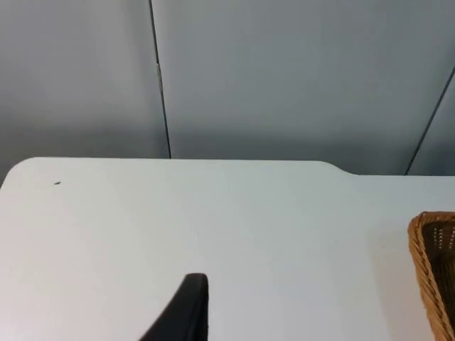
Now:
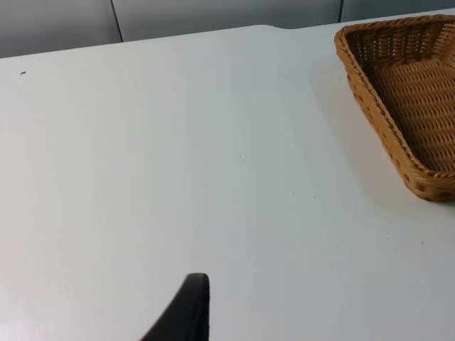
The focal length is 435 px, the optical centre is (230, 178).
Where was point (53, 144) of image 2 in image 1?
[71, 297]
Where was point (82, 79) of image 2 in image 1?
[119, 203]
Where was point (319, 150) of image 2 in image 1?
out of view
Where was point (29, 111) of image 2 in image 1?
[54, 240]
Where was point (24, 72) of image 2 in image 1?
[58, 182]
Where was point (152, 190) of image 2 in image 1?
out of view
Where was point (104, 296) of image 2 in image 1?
out of view
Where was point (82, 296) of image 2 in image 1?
out of view
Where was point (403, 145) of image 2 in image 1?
out of view
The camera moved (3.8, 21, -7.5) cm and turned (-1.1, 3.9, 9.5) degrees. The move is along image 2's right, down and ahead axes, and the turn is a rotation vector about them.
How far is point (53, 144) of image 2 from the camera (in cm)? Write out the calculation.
Match in image 1: (71, 297)
Lens distortion: small
Corrected for the turn = (71, 297) rotated by (1.1, -3.9, -9.5) degrees = (60, 319)
Shift in y = 319 − 144 = 175 px
Pixels from centre = 319 − 178 = 141 px
Depth = (focal length × move down − pixels from centre × move ahead) / shift = (435 × 21 − 141 × (-7.5)) / 175 = (9135 − (-1057.5)) / 175 = 10192.5 / 175 = 58.2 cm
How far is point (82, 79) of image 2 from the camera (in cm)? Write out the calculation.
Match in image 1: (119, 203)
Lens distortion: small
Corrected for the turn = (119, 203) rotated by (1.1, -3.9, -9.5) degrees = (92, 216)
Shift in y = 216 − 79 = 137 px
Pixels from centre = 216 − 178 = 38 px
Depth = (focal length × move down − pixels from centre × move ahead) / shift = (435 × 21 − 38 × (-7.5)) / 137 = (9135 − (-285)) / 137 = 9420 / 137 = 68.8 cm
